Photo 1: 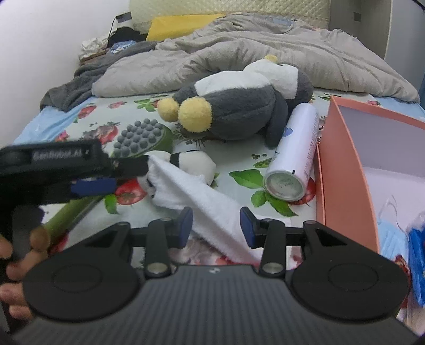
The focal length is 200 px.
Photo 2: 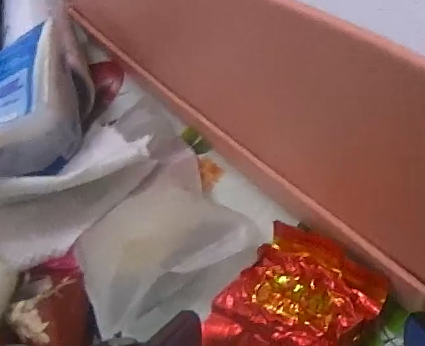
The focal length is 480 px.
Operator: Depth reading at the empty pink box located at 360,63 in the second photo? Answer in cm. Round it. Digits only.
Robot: 9
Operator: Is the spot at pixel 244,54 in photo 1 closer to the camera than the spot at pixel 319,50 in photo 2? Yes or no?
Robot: No.
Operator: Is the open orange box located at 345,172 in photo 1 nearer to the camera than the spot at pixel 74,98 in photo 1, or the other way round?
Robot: open orange box located at 345,172 in photo 1
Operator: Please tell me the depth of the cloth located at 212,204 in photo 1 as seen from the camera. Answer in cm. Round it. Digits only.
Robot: 20
